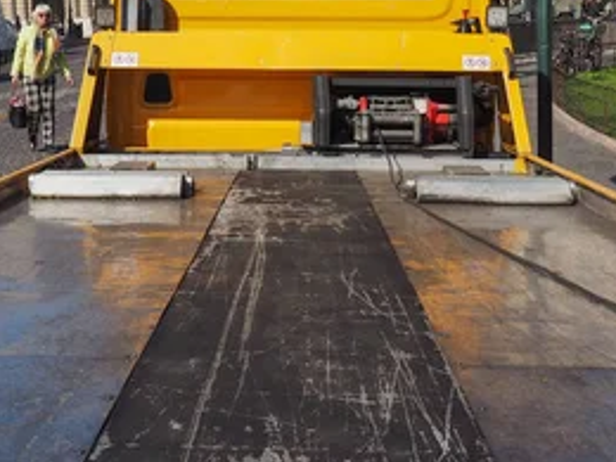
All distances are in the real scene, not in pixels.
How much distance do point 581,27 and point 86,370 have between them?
25.5 meters

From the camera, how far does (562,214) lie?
4173mm

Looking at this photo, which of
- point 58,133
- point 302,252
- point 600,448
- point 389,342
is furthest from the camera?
point 58,133

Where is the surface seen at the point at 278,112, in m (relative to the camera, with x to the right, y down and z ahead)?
(-0.17, -0.67, 5.54)

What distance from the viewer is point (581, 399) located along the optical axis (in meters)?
2.42

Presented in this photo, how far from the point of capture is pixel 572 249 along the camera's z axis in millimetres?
3685

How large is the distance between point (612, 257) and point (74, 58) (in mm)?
37026

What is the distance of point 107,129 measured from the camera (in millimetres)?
5465

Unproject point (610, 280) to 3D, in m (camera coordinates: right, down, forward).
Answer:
(0.98, 0.15, 3.35)

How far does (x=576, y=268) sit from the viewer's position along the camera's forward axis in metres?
3.46

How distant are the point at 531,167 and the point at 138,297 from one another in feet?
7.68

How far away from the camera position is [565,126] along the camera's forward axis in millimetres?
15641

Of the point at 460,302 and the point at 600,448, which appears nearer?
the point at 600,448

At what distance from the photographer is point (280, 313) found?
2.91m

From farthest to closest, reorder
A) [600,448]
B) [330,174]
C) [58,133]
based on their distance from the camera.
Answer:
[58,133] → [330,174] → [600,448]

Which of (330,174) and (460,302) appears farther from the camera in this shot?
(330,174)

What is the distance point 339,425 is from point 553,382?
23.3 inches

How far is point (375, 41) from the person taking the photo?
4883 mm

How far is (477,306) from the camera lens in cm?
306

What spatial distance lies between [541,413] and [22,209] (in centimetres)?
270

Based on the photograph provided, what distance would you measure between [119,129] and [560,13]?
17.7 meters

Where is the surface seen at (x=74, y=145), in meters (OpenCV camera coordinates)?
(-1.15, -0.42, 4.84)

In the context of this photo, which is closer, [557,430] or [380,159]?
[557,430]
